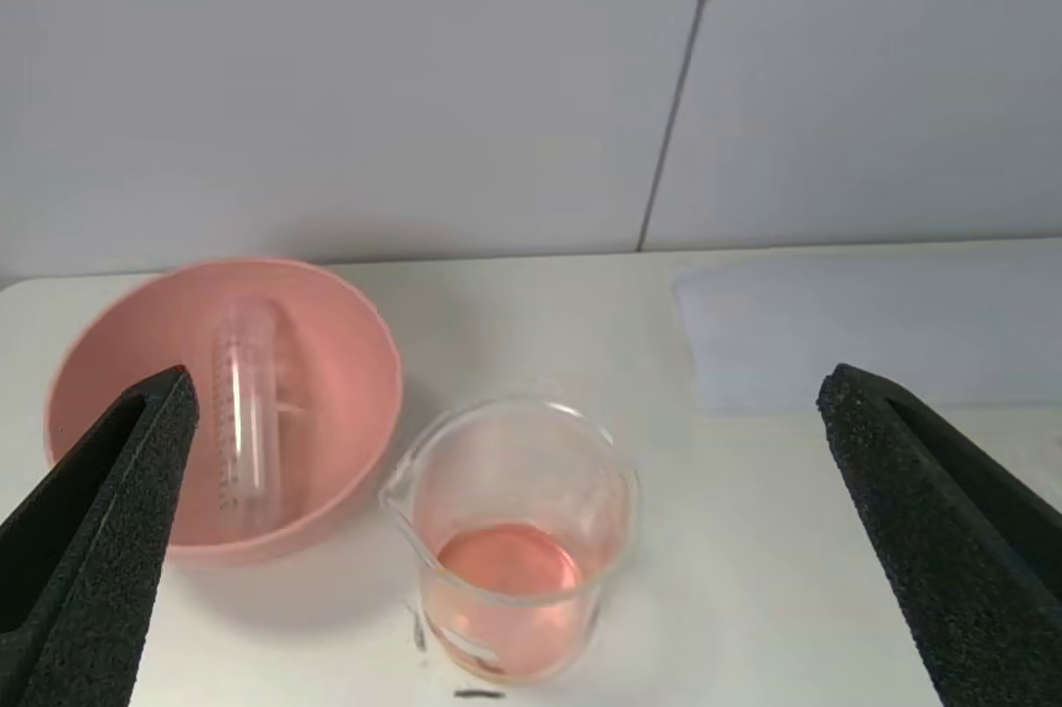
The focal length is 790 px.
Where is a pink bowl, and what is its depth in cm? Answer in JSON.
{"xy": [138, 336], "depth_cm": 37.1}
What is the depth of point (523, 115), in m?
0.389
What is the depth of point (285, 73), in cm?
36.1
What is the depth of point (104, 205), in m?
0.421
